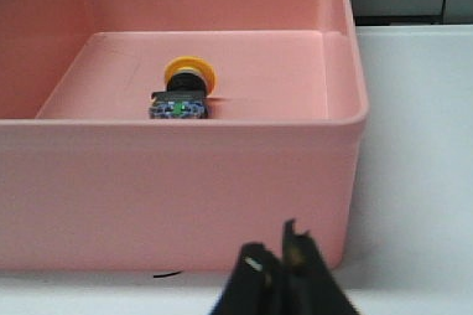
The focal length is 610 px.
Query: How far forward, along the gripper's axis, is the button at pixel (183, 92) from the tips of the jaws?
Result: Roughly 30.2 centimeters.
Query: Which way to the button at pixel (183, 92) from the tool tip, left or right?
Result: From what I can see, left.
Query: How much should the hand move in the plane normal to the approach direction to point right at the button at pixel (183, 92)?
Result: You'd move 6.4 centimeters left and 5.8 centimeters down.
